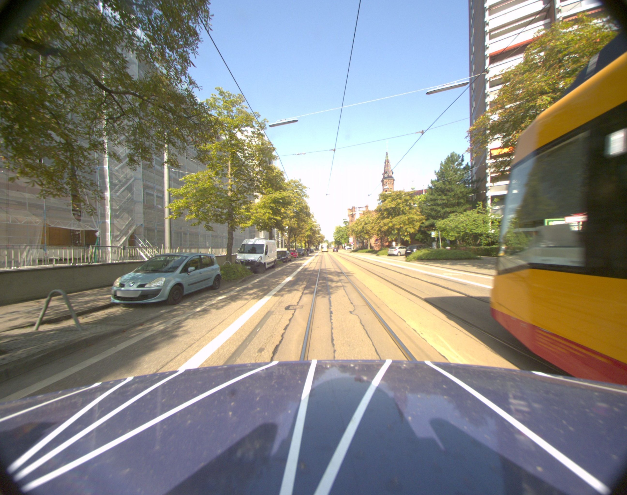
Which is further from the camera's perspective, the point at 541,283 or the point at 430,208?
the point at 430,208

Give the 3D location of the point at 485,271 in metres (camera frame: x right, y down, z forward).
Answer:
(9.66, 1.20, 12.43)

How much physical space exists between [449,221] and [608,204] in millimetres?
27936

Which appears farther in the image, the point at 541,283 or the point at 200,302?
the point at 541,283

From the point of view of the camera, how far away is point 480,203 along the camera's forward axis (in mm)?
25346

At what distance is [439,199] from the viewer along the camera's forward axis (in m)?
32.5

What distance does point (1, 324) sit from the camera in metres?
5.22

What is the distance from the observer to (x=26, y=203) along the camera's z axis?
12.3 m

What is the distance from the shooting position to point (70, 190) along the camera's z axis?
21.4 ft

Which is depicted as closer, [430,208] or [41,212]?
[41,212]

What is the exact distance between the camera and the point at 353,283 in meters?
9.92

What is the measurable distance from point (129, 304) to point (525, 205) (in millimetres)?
31243

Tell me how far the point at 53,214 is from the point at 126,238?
409 centimetres

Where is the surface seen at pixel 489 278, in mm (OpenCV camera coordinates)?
(8450, 1357, 10653)

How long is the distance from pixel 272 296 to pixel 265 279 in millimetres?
5080

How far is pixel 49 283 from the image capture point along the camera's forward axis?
7.39 meters

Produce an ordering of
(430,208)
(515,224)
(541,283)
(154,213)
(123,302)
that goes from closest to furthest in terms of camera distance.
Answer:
(123,302)
(541,283)
(154,213)
(515,224)
(430,208)

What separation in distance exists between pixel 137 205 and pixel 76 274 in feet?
43.7

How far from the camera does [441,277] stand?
10.8 meters

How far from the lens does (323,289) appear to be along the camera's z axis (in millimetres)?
8887

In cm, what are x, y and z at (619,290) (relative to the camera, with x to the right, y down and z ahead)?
(256, 34, 185)

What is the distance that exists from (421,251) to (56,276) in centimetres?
2400

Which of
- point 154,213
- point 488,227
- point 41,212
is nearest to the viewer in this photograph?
point 41,212
